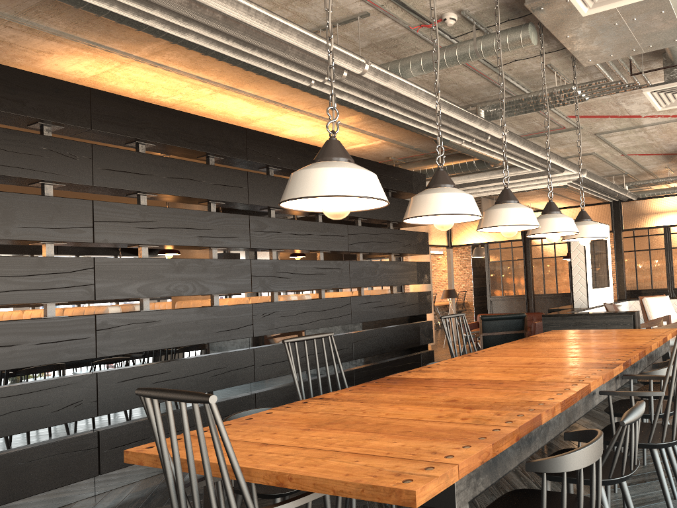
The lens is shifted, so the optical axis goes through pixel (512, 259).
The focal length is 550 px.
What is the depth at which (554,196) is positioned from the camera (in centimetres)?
1218

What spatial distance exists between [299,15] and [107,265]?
215 centimetres

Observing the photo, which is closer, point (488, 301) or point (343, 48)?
point (343, 48)

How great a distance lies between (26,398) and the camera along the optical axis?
10.9 ft

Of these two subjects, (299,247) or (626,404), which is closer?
(626,404)

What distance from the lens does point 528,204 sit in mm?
13320

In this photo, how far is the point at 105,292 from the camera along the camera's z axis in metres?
3.74

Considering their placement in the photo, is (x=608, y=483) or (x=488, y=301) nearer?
(x=608, y=483)

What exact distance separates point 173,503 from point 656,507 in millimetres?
2349

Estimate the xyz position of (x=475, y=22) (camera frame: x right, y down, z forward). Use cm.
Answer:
(-27, -166, 384)

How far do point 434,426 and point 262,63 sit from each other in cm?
279

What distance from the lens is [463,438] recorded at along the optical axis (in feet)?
5.54

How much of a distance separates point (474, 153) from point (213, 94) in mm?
2668

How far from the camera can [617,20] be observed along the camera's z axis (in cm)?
345

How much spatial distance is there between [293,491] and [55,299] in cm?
245

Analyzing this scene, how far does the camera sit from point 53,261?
349 centimetres

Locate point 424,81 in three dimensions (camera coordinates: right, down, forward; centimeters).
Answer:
(-80, -160, 493)

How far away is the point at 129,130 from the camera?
13.0ft

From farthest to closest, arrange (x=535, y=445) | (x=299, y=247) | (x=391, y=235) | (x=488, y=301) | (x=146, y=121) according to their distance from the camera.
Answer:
(x=488, y=301) → (x=391, y=235) → (x=299, y=247) → (x=146, y=121) → (x=535, y=445)

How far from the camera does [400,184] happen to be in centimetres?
679

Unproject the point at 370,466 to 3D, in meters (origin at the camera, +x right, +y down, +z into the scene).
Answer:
(-0.38, 0.55, 1.47)

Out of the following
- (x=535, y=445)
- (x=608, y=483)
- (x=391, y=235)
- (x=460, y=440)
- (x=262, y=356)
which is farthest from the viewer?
(x=391, y=235)

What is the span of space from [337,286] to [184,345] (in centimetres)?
169
